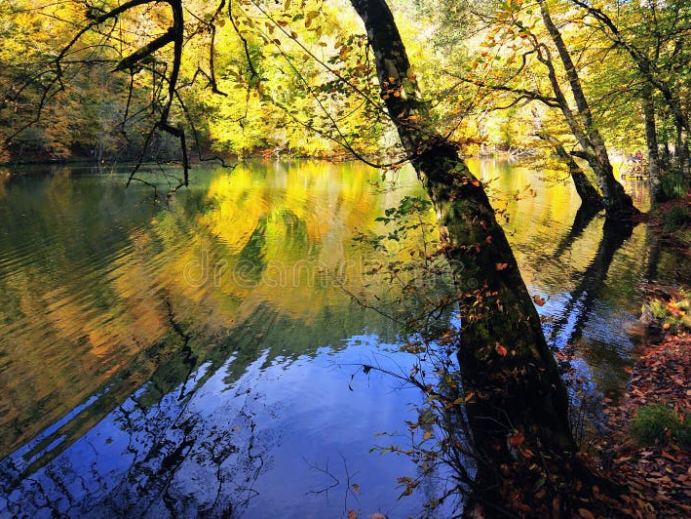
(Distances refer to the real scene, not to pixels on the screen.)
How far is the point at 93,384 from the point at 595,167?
17.6 metres

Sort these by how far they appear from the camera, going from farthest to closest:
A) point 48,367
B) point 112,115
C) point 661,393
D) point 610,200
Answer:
1. point 112,115
2. point 610,200
3. point 48,367
4. point 661,393

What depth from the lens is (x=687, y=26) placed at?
9.56m

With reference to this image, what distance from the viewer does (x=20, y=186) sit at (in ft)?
77.7

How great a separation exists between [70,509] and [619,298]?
10.2m

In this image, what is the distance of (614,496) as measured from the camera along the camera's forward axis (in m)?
3.57

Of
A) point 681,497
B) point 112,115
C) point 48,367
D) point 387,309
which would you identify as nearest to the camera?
point 681,497

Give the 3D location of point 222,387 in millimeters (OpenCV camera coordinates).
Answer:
(-1743, 1813, 6256)

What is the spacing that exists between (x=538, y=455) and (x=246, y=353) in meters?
4.72

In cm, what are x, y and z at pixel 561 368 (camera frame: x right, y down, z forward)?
(302, 152, 634)

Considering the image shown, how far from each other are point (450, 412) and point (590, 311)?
4948 millimetres

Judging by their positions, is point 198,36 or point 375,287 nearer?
point 198,36

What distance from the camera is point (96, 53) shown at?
10.6 feet

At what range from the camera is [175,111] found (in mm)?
3498

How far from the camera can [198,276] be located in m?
10.7

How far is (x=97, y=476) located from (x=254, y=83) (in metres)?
4.25

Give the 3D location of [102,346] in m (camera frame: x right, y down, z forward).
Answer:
(-3.99, 1.43, 7.20)

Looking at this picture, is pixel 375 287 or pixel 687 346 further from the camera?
pixel 375 287

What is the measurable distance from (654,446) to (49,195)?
80.4 feet

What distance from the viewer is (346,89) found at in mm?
4534

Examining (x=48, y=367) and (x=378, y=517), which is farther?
(x=48, y=367)

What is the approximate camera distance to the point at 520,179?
32.1 m

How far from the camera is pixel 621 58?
570 inches
